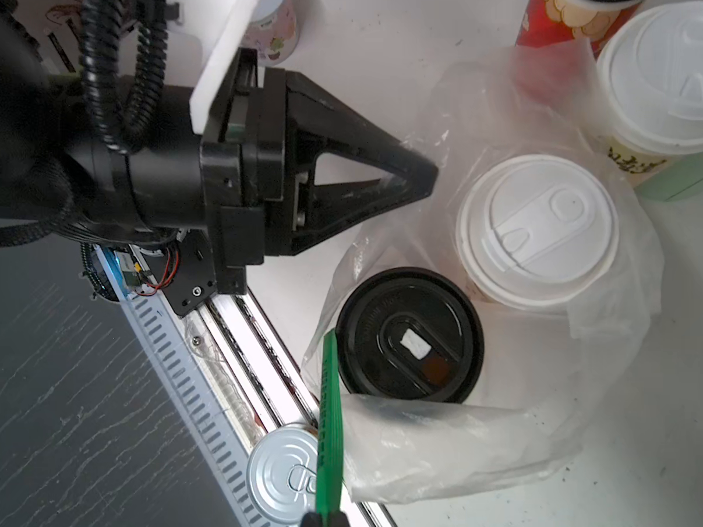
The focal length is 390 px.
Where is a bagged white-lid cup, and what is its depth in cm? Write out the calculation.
Position in the image: (539, 221)
Opposite edges: (488, 171), (583, 290)
Size in the image = √((583 - 488)² + (290 - 171)²) = 152 px
Actual size ≈ 8.4 cm
Depth = focal length × actual size / size in the image = 390 × 8.4 / 152 = 21.6 cm
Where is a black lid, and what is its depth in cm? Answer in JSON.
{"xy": [406, 328], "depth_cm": 23.3}
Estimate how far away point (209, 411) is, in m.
0.423
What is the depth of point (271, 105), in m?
0.153
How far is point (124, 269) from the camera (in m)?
0.457
